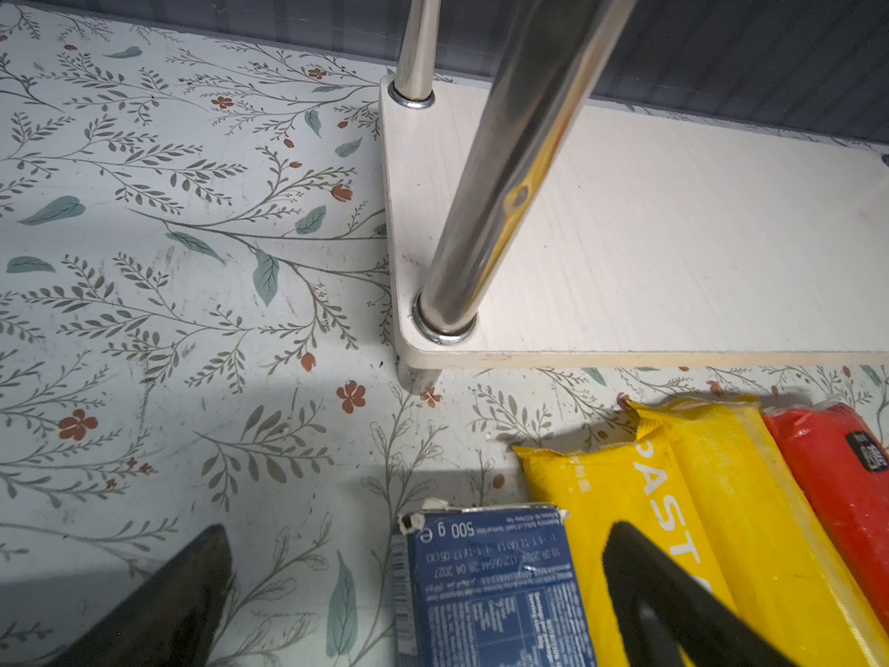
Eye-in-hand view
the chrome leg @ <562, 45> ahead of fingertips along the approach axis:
3.0 cm
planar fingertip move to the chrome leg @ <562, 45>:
2.9 cm to the right, then 10.0 cm up
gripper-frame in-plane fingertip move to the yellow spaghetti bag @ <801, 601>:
17.9 cm to the right, then 9.9 cm down
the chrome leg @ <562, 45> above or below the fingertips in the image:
above
